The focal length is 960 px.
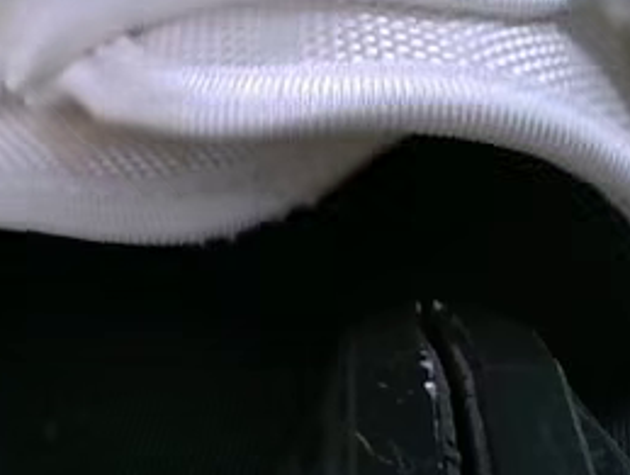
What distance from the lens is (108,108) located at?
0.298ft

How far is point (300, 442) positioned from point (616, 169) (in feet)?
0.131

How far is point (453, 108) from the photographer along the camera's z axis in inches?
3.26

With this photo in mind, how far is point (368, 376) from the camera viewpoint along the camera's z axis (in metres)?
0.071

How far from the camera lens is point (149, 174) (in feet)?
0.304

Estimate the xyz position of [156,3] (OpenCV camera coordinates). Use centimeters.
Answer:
(-1.5, -2.3, 9.4)

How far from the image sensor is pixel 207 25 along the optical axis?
92 millimetres

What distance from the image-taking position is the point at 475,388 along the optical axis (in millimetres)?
68

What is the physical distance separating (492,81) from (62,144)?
0.043 m

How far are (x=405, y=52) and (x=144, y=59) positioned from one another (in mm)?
25

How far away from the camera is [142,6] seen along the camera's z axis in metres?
0.094

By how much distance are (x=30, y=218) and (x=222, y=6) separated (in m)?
0.028

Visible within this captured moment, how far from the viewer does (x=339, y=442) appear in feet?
0.218

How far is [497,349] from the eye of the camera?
71 mm

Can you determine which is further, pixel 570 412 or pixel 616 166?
pixel 616 166

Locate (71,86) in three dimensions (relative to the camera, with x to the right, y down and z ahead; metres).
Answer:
(-0.024, -0.015, 0.094)

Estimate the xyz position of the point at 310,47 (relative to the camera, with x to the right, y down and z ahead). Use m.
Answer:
(0.000, -0.017, 0.088)

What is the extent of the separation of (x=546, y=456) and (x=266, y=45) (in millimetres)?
47
